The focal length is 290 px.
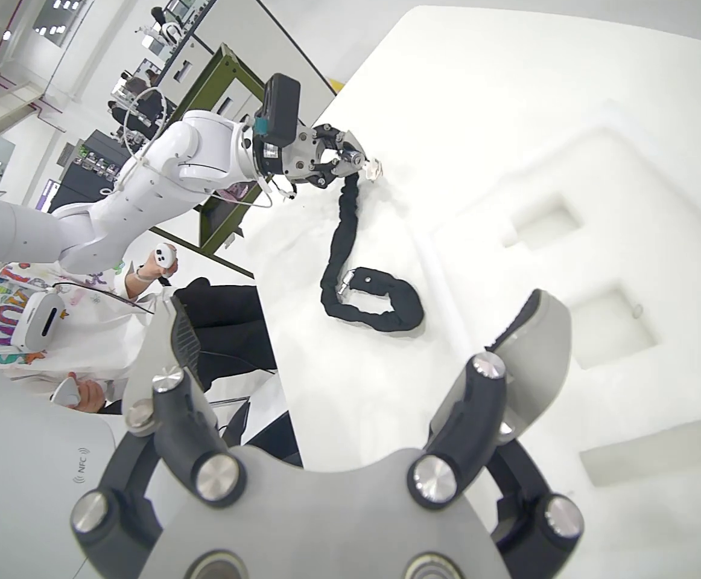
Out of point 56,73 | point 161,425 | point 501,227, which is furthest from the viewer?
point 56,73

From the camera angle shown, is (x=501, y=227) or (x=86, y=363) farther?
(x=86, y=363)

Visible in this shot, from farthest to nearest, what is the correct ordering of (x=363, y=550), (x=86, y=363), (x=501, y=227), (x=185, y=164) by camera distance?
(x=86, y=363) > (x=185, y=164) > (x=501, y=227) > (x=363, y=550)

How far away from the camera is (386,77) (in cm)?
51.2

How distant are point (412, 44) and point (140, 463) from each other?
671 mm

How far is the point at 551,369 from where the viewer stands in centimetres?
8.1

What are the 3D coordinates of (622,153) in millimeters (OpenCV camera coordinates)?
(209, -104, 212)

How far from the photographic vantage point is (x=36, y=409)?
0.285 m

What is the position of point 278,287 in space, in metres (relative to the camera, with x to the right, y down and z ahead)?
(-0.138, -0.004, 0.519)

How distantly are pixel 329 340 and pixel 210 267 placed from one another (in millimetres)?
2130

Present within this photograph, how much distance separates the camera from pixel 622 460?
0.554 feet

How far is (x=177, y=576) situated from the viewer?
0.148 ft

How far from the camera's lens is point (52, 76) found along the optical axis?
13.468 ft

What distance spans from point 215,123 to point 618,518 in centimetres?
55.0

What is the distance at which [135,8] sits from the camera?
151.88 inches

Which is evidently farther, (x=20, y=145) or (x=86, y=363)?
(x=20, y=145)

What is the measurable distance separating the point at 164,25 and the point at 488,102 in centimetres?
593.5

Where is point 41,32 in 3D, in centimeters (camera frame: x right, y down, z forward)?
(-503.6, -421.4, 372.2)

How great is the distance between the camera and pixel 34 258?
1.245ft

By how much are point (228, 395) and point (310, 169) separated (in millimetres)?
1103

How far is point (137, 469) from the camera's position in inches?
2.75

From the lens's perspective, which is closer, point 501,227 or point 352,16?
point 501,227

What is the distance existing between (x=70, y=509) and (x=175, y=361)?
349mm
